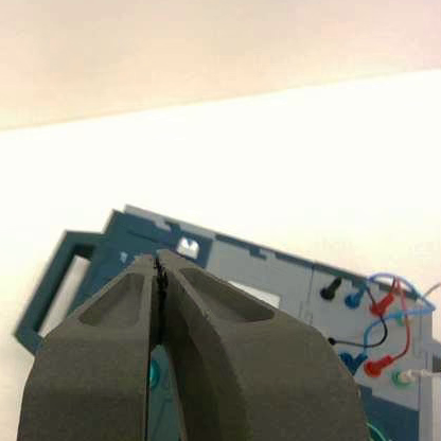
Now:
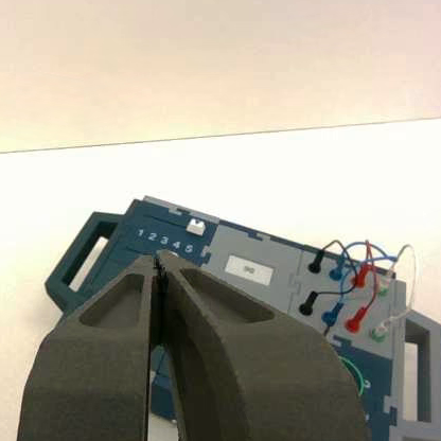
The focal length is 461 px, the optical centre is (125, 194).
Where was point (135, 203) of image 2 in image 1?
[115, 216]
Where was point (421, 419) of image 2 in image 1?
out of view
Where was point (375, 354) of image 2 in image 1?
[400, 405]
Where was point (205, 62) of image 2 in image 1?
[191, 22]
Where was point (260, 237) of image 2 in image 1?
[263, 255]
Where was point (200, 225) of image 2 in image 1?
[193, 246]
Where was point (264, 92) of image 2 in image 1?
[261, 53]
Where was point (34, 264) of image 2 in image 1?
[2, 285]
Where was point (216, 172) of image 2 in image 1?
[206, 152]
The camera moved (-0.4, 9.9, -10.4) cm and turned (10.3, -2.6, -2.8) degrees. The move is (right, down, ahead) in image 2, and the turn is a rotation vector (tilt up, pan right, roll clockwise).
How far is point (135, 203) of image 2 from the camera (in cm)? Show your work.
In image 1: (115, 216)
Lens distortion: small
With the camera's turn undone = (115, 216) rotated by (-10.3, 2.6, 2.8) degrees = (133, 301)
Parallax in y = 301 - 203 = 98 px
Pixels from centre = 301 - 194 = 107 px
Depth = (focal length · move down - pixels from centre · move ahead) / parallax = (461 · 9.9 - 107 · (-10.4)) / 98 = (4563.9 - (-1112.8)) / 98 = 5676.7 / 98 = 57.9 cm
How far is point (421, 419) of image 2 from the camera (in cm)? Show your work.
In image 1: out of view, so can't triangulate
Estimated depth ≈ 40.7 cm
